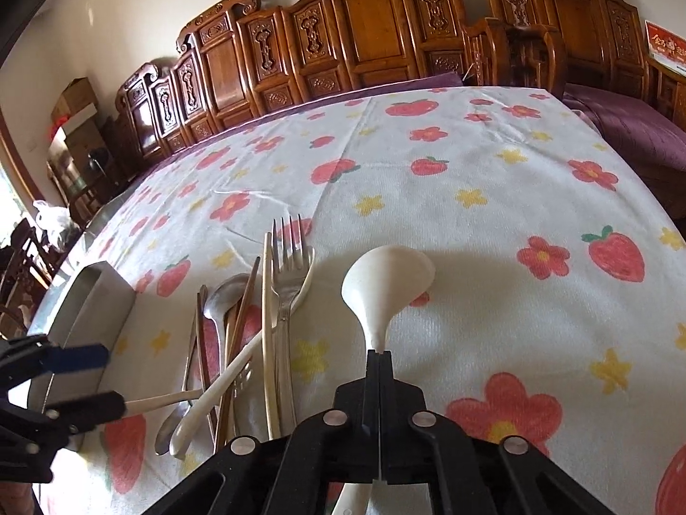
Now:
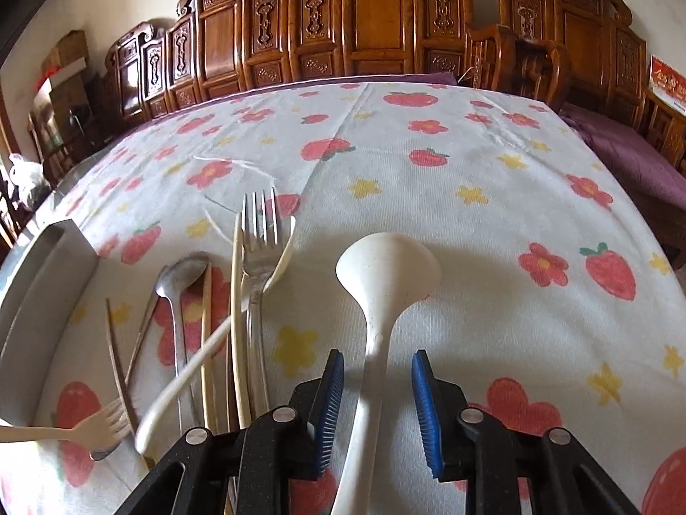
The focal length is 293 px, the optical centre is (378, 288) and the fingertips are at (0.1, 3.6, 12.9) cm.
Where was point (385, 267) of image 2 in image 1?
[378, 279]
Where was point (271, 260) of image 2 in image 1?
[297, 281]
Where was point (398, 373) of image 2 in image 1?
[402, 374]
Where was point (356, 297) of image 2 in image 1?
[354, 309]
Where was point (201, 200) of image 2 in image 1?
[224, 233]
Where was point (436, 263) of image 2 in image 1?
[432, 269]
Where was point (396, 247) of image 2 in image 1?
[390, 258]
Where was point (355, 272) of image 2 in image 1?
[353, 286]
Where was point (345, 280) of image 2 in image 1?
[346, 295]
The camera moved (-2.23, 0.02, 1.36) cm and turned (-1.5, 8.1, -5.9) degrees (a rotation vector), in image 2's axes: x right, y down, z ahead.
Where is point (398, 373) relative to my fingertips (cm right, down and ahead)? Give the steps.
Same point in image 1: (402, 374)
Lens distortion: small
With the camera's turn undone = (402, 374) rotated by (1.5, -8.1, 5.9) degrees = (352, 366)
Shift in x = 352 - 398 = -46 px
Pixels from centre = 352 - 378 = -26 px
Depth = (focal length * move right - pixels from centre * move ahead) / shift = (293 * (-2.23) - (-26) * 1.36) / (-46) = (-653.39 - (-35.36)) / (-46) = -618.03 / (-46) = 13.4 cm
Right of the camera = (x - centre x) * depth / focal length = (398 - 378) * 13.4 / 293 = 0.9 cm
Down from the camera = (y - centre y) * depth / focal length = (373 - 288) * 13.4 / 293 = 3.9 cm
From the fingertips = (right, down, depth) - fingertips = (0.9, 3.9, 13.4) - (0.1, 3.6, 12.9) = (0.8, 0.3, 0.5) cm
If I closed now, would that point be between the fingertips? yes
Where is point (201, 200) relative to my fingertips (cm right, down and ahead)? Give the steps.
Same point in image 1: (224, 233)
Lens distortion: too large to triangulate
Estimated depth ≈ 22.5 cm
Right of the camera ≈ -16.2 cm
Down from the camera ≈ -8.0 cm
From the fingertips = (right, down, depth) - fingertips = (-16.2, -8.0, 22.5) - (0.1, 3.6, 12.9) = (-16.3, -11.6, 9.6) cm
If I closed now, would that point be between the fingertips? no
